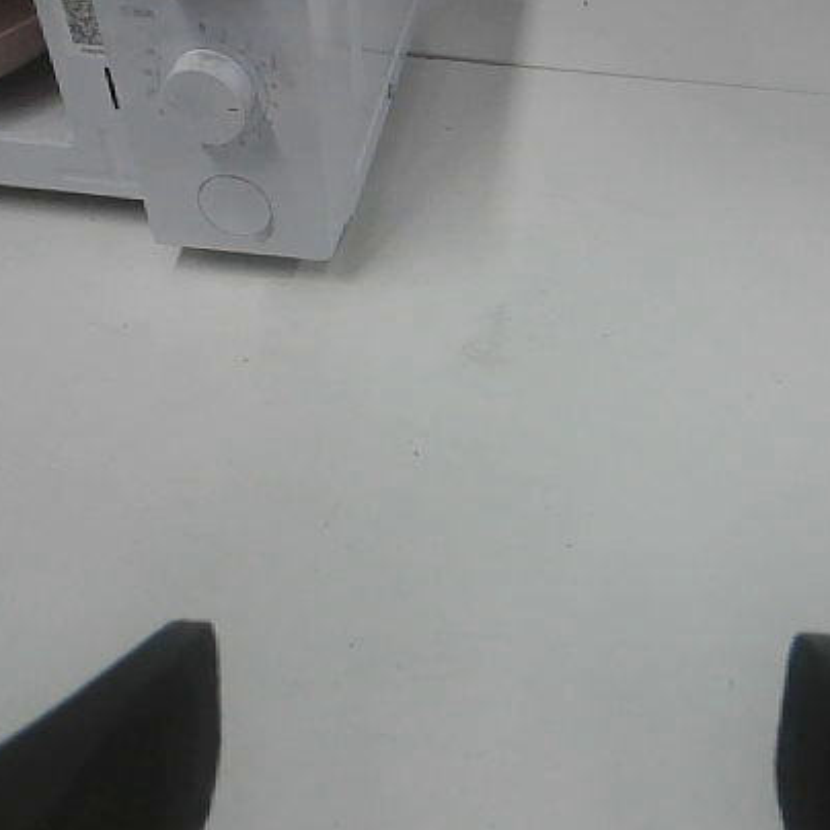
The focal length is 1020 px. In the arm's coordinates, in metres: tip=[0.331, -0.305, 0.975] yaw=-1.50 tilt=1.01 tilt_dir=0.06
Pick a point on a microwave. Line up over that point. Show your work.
Microwave: pixel (255, 122)
Spot straight below the gripper: below the picture
Error right in the picture ≈ -0.106 m
Error up in the picture ≈ 0.348 m
Picture right, in the arm's axes = (cos(yaw), sin(yaw)) = (cos(-1.50), sin(-1.50)) = (0.071, -0.997)
Picture up, in the arm's axes = (-sin(yaw), cos(yaw)) = (0.997, 0.071)
Move = error right · picture right + error up · picture up = -0.106 · (0.071, -0.997) + 0.348 · (0.997, 0.071) = (0.339, 0.130) m
Target = tip + move = (0.331, -0.305) + (0.339, 0.130) = (0.670, -0.175) m
Length of the move = √(0.339² + 0.130²) = 0.363 m
Lined up to begin with (within 0.02 m)? 0.363 ≥ 0.02, so no
